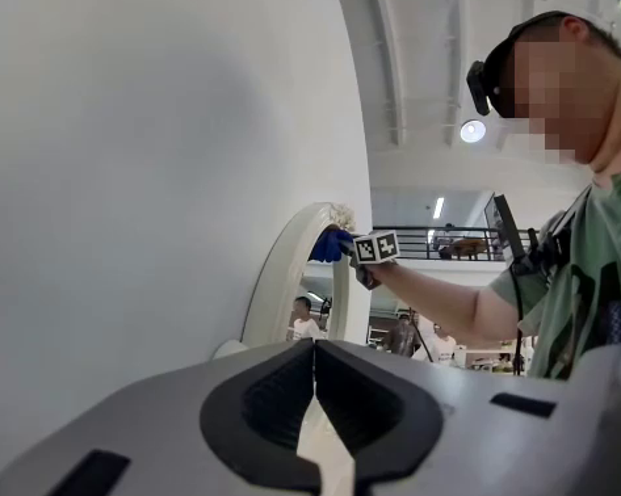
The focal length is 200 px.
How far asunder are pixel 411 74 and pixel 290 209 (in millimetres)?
5436

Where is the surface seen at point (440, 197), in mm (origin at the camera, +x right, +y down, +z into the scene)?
(4060, -1568, 5410)

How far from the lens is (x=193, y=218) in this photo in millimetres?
195

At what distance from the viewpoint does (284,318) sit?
11.03 inches

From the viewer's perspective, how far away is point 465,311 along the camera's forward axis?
0.393 meters

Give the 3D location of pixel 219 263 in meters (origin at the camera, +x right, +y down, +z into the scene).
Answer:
(-0.112, 0.019, 0.233)

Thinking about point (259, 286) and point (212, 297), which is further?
point (259, 286)

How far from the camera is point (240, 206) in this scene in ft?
0.858

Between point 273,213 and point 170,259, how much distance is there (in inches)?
7.67

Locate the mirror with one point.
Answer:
(299, 280)

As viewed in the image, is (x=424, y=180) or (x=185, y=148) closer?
(x=185, y=148)

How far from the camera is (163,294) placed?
0.538ft

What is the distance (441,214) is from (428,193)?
0.964m

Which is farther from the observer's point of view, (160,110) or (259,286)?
(259,286)

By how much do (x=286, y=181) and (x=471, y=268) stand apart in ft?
15.057

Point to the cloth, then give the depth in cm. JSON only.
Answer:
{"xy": [330, 247], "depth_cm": 55.5}

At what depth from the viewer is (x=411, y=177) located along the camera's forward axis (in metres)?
5.380

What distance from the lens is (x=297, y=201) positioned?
41.8 cm

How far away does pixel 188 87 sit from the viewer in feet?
0.528
